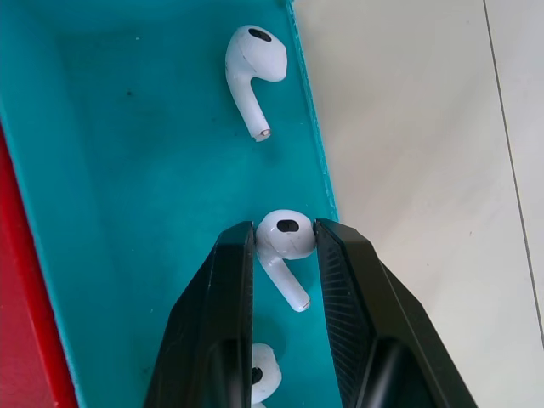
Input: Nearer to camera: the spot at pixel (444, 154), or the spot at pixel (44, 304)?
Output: The spot at pixel (44, 304) is closest.
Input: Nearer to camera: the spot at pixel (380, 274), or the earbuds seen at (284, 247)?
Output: The spot at pixel (380, 274) is closest.
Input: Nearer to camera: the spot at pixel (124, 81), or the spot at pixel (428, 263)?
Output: The spot at pixel (124, 81) is closest.
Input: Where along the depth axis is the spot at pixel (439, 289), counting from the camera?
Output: I'd say 6.5 inches.
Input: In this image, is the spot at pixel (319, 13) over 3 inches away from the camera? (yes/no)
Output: yes
